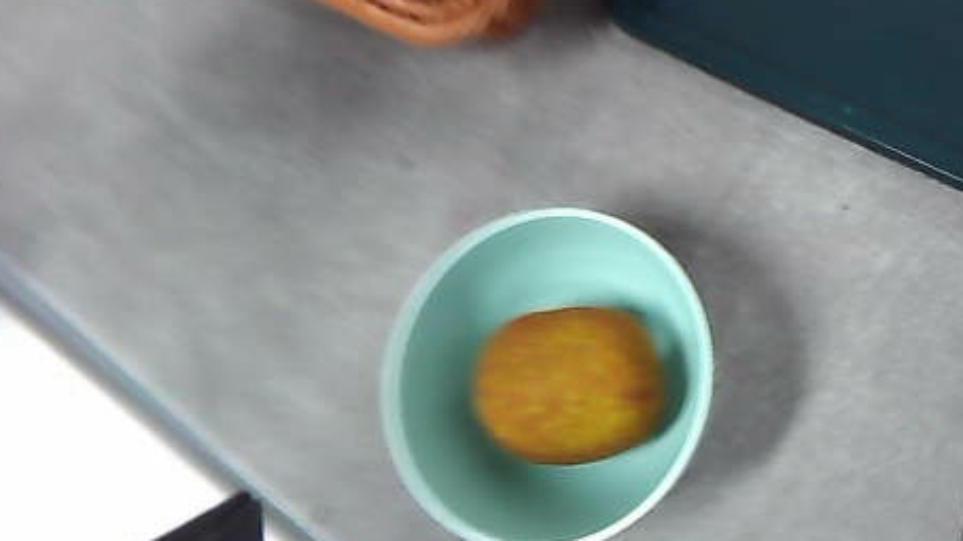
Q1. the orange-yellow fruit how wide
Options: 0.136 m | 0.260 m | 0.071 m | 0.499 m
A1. 0.071 m

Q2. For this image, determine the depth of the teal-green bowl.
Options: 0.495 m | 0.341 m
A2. 0.341 m

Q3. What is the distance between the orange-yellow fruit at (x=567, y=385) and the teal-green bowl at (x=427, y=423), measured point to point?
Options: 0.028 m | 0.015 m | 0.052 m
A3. 0.052 m

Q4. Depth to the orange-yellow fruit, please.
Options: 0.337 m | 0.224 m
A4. 0.337 m

